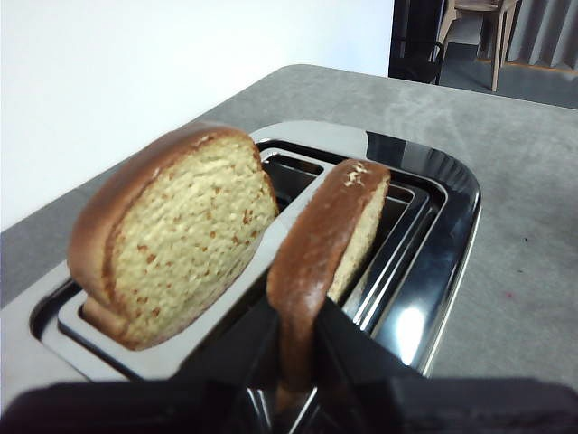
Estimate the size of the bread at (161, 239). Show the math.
Physical span: about 10.6 cm
Endpoints: (84, 317), (255, 146)
Span in pixels = sqrt((255 - 84)^2 + (317 - 146)^2) = 242 px
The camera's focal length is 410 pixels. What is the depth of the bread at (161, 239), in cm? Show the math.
Distance from the camera = focal length * physical span / span in pixels = 410 * 10.6 / 242 = 18.0 cm
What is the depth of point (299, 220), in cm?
11.9
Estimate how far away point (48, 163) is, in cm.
52.7
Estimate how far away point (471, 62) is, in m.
3.067
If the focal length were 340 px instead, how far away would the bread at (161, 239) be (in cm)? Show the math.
Distance from the camera = focal length * physical span / span in pixels = 340 * 10.6 / 242 = 14.9 cm
